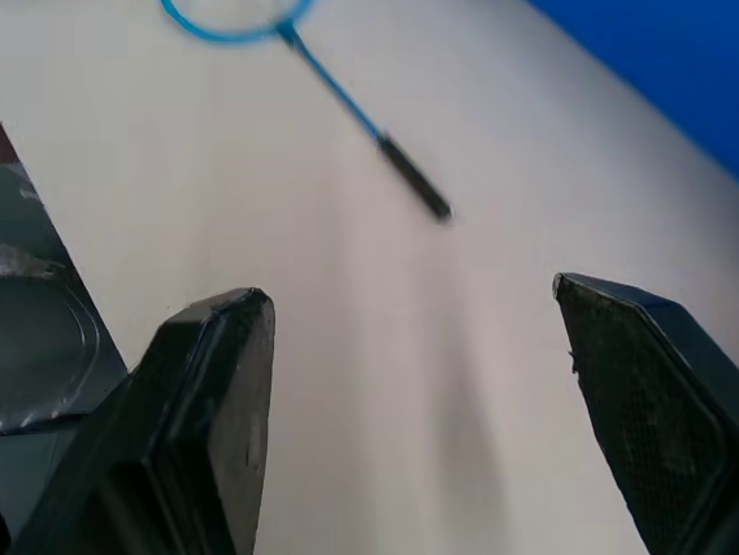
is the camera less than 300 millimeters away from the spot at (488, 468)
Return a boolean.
true
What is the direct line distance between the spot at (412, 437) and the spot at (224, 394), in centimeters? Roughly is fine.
~11 centimeters
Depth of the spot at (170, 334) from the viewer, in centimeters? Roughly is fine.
~7 centimeters
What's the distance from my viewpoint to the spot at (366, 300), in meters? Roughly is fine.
~0.18 meters
